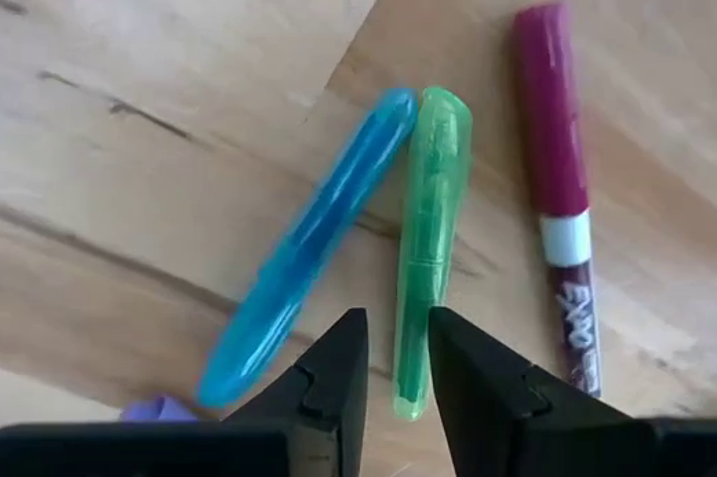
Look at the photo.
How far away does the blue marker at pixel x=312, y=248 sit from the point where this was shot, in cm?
~10.7 centimeters.
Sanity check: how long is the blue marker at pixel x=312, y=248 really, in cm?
~9.3 centimeters.
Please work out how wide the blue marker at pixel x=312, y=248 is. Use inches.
~0.5 inches.
